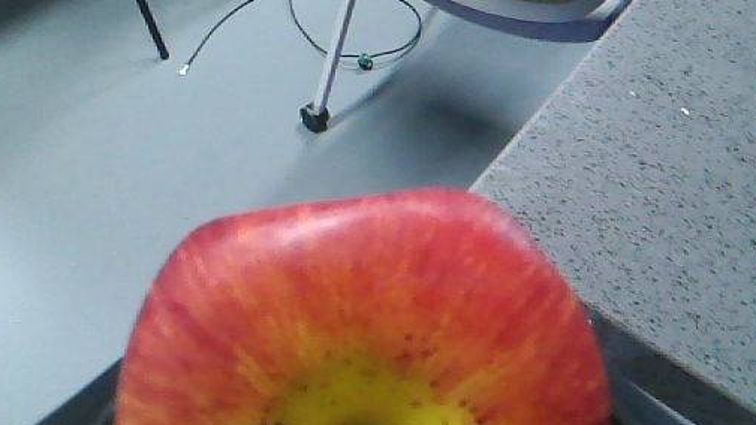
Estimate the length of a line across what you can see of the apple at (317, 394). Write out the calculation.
Real size ~ 5.8 cm
Endpoints: (117, 394), (607, 394)
Size in the image = 607 - 117 = 490 px
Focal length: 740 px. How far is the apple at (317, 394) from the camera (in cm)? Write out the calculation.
Distance from the camera = focal length * real size / size in the image = 740 * 5.8 / 490 = 8.8 cm
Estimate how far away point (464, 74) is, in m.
1.620
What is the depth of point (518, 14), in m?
1.069
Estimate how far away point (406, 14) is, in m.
1.728
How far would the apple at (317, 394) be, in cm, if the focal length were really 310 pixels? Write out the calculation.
Distance from the camera = focal length * real size / size in the image = 310 * 5.8 / 490 = 3.7 cm
